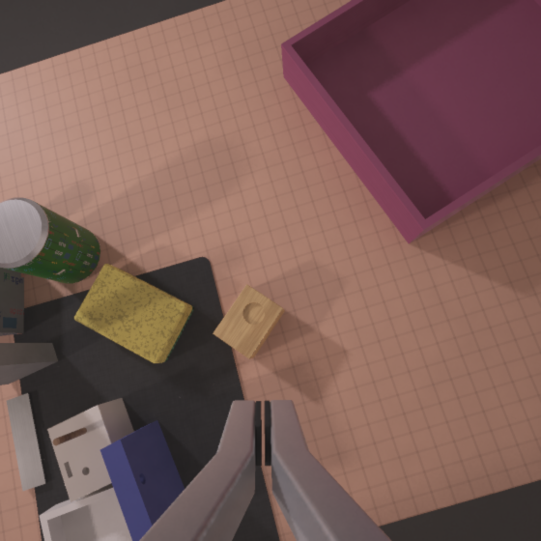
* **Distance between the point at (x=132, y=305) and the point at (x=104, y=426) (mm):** 128
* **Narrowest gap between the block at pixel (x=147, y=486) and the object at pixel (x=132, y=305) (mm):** 65
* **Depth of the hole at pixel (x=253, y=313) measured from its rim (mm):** 3
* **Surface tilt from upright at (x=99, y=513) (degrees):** 90
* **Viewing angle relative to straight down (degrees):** 12
